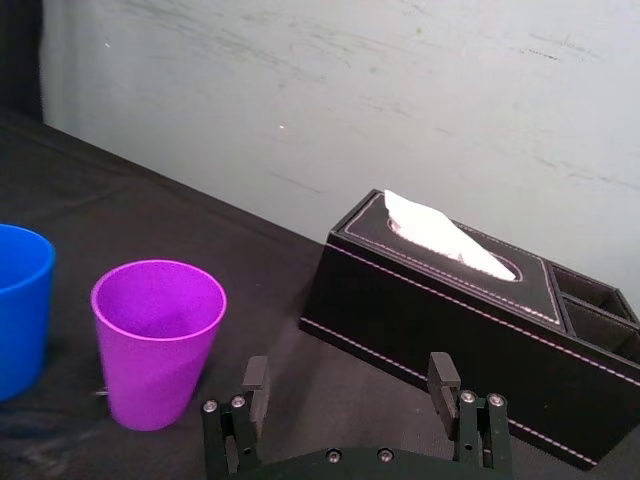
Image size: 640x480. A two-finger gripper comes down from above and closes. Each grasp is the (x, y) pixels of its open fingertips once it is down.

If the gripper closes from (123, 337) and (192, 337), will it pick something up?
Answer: No

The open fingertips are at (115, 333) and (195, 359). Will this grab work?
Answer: No

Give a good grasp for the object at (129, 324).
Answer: [[68, 336], [237, 338]]

